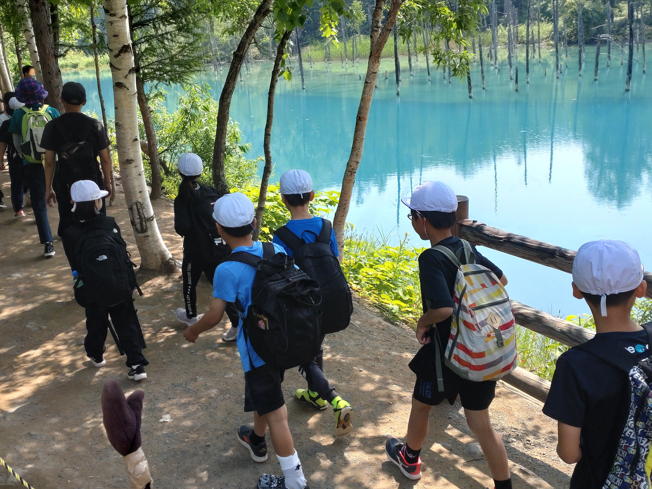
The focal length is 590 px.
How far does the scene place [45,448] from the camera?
12.0 ft

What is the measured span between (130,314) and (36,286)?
243 centimetres

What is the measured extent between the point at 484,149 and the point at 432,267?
29.4 meters

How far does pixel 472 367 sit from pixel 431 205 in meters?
0.83

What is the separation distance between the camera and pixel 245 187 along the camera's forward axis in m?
11.3

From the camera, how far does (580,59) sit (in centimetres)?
5124

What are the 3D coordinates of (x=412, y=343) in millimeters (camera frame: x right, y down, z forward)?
(849, 985, 5954)

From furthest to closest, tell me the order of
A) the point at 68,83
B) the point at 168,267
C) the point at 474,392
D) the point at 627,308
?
the point at 168,267
the point at 68,83
the point at 474,392
the point at 627,308

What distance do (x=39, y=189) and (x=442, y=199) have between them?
5244 mm

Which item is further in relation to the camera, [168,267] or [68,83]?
[168,267]

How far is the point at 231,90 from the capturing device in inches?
271

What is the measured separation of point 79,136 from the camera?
5286 millimetres

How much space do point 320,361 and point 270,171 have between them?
3591 mm

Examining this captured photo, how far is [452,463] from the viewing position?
3858 mm

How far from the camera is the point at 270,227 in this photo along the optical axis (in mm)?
9117

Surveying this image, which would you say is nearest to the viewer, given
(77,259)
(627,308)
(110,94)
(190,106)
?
(627,308)

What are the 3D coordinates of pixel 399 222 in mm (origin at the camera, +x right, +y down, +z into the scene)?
(2241, -669, 18363)

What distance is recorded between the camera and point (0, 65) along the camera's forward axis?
11004 mm

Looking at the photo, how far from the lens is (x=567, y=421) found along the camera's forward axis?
2.26 metres

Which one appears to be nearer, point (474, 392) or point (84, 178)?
point (474, 392)

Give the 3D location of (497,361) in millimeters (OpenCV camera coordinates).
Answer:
(836, 574, 2966)

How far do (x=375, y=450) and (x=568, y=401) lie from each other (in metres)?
1.91

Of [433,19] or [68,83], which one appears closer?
[68,83]
